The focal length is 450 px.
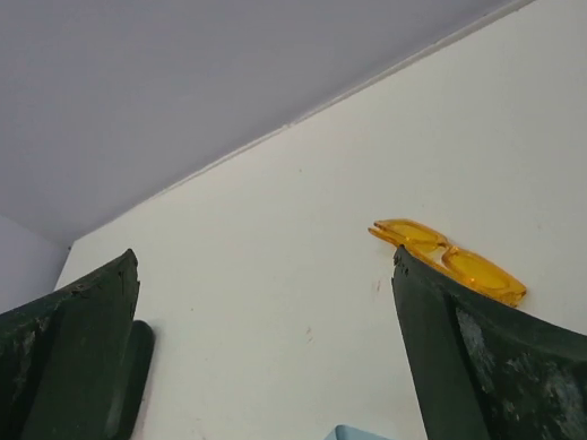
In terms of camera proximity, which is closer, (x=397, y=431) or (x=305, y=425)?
(x=397, y=431)

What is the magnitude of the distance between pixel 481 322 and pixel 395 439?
0.30 metres

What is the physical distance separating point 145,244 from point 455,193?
1.752ft

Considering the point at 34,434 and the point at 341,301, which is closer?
the point at 34,434

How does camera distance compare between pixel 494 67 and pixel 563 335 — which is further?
pixel 494 67

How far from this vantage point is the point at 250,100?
0.69 meters

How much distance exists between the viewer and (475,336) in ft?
0.29

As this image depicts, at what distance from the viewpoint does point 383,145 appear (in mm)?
542

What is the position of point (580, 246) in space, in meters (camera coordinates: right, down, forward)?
(0.221, 0.020, 0.345)

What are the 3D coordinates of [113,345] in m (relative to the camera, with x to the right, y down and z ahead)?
(-0.051, 0.036, 0.126)

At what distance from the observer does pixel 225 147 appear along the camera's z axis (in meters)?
0.77

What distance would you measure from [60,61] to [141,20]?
15.1 centimetres

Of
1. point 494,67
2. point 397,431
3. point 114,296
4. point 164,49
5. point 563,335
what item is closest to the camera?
point 563,335

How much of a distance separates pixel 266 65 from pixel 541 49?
0.35 m

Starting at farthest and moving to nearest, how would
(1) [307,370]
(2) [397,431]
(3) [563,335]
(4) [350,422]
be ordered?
(1) [307,370]
(4) [350,422]
(2) [397,431]
(3) [563,335]

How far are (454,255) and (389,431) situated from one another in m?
0.15

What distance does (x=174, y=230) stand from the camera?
2.400 ft

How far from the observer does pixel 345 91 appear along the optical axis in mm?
671

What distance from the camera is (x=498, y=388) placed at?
0.259 feet

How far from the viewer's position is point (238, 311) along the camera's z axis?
532mm

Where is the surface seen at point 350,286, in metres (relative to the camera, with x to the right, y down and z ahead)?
(0.057, 0.067, 0.454)

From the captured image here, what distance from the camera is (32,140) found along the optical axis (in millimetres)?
758

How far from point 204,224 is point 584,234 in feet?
1.63
